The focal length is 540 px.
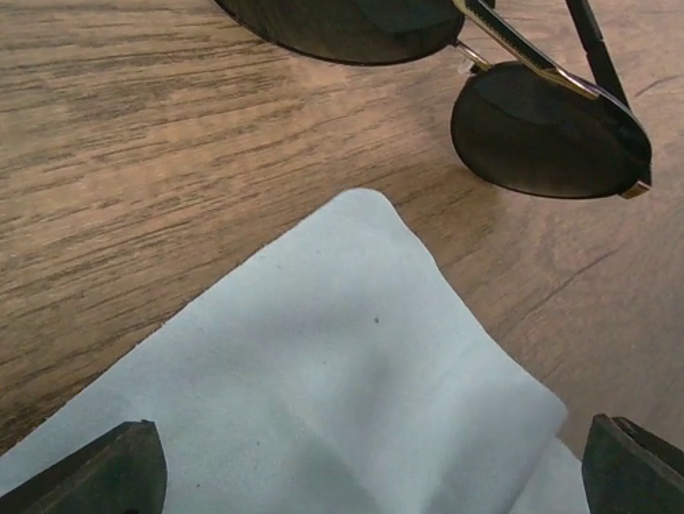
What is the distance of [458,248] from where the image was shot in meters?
0.16

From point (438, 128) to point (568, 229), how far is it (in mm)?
68

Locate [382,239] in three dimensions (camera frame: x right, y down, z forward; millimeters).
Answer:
(11, -5, 147)

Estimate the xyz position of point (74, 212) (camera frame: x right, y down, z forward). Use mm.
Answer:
(-52, -9, 107)

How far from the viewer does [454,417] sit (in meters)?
0.14

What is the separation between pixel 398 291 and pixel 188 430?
0.212 feet

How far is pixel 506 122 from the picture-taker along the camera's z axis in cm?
14.1

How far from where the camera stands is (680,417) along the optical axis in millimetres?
205

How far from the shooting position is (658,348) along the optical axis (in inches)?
8.26

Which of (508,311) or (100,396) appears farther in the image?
(508,311)

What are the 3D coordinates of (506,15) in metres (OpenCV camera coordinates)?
(0.068, -0.100, 0.216)

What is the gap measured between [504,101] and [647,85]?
0.19 metres

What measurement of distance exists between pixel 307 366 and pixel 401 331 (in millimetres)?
30

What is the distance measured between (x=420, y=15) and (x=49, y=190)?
8.4cm

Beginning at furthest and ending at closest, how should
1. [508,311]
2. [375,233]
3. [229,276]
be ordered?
[508,311], [375,233], [229,276]

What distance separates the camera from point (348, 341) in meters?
0.13

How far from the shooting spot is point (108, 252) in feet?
0.36

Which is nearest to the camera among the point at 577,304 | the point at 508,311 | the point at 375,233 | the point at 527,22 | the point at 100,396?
the point at 100,396

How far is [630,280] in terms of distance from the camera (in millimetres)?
212

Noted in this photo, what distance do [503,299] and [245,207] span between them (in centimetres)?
8.8

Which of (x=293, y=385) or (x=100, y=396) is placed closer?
(x=100, y=396)

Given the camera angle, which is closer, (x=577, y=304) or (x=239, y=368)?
(x=239, y=368)

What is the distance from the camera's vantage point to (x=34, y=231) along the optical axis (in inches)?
4.04
